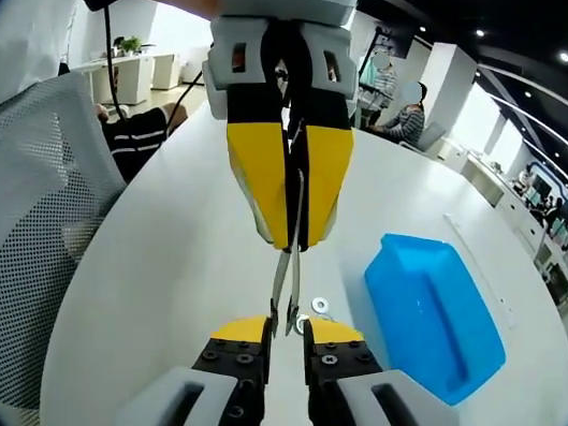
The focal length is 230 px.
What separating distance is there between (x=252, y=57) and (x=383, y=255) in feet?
0.614

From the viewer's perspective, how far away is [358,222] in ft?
0.968

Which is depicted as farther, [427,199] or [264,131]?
[427,199]

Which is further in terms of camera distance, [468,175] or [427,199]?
[468,175]

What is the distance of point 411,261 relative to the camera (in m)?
0.224

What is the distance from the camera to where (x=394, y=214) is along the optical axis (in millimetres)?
343

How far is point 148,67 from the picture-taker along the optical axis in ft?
7.720

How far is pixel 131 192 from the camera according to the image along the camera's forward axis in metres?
0.221

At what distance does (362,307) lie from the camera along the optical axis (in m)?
0.191

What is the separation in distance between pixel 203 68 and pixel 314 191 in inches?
3.10

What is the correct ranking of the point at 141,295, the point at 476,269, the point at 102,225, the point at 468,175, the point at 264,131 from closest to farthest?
the point at 264,131, the point at 141,295, the point at 102,225, the point at 476,269, the point at 468,175

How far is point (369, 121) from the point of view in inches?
88.38

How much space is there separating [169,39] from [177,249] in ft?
15.761

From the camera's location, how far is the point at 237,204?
0.257 m

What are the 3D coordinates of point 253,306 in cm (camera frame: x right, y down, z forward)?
(-2.4, 7.4, 16.8)

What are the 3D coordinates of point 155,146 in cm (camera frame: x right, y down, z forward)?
(-40.3, -20.9, 60.7)

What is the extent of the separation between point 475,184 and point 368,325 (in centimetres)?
341.7
